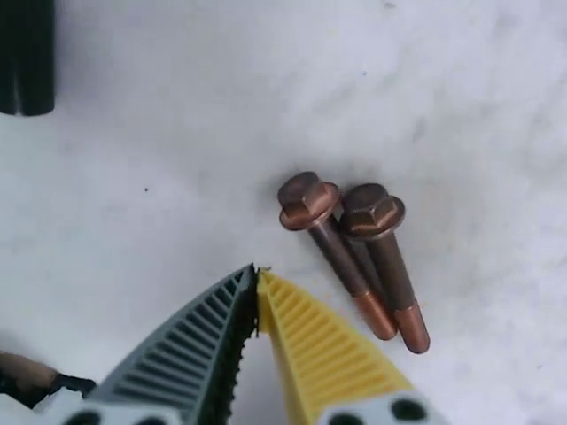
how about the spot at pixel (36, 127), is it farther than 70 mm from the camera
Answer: Yes.
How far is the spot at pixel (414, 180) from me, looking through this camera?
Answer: 137 mm.
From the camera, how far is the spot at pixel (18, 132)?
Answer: 145 mm.
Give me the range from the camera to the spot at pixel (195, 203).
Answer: 152 mm.
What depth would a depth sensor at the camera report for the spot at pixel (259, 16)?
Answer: 119 mm.
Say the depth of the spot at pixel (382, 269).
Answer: 142 mm.
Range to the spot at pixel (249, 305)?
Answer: 115 mm.
